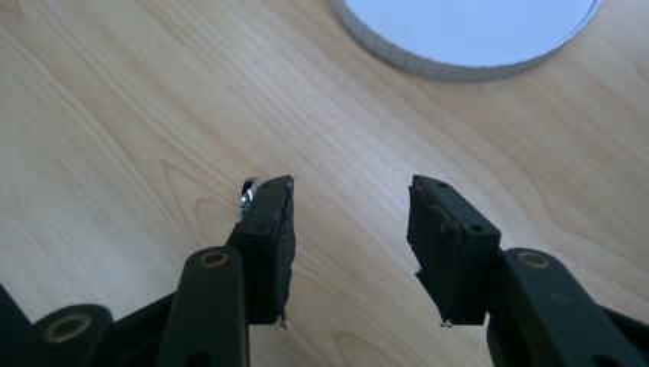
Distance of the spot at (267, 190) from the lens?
It's roughly 95 mm from the lens.
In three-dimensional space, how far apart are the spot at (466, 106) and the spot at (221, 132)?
About 140 mm, straight-line.
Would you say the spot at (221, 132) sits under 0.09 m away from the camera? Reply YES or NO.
NO
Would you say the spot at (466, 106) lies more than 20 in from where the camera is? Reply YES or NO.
NO
